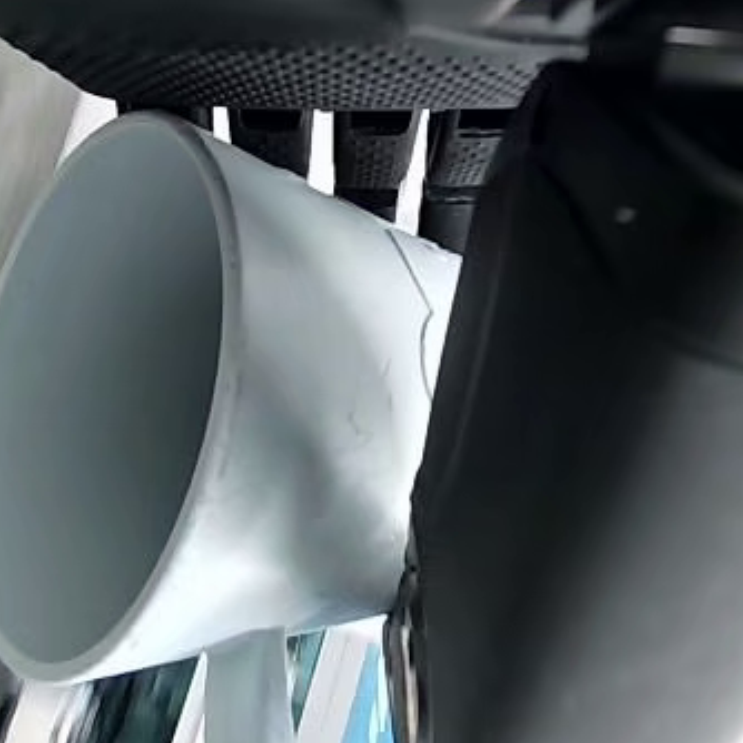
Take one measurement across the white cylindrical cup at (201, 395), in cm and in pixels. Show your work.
Actual size ~ 6.6 cm
Edges: (150, 665), (247, 153)
Apparent size = sqrt((247 - 150)**2 + (665 - 153)**2) = 521 px
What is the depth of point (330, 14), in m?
0.052
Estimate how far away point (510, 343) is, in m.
0.051
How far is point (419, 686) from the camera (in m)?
0.068
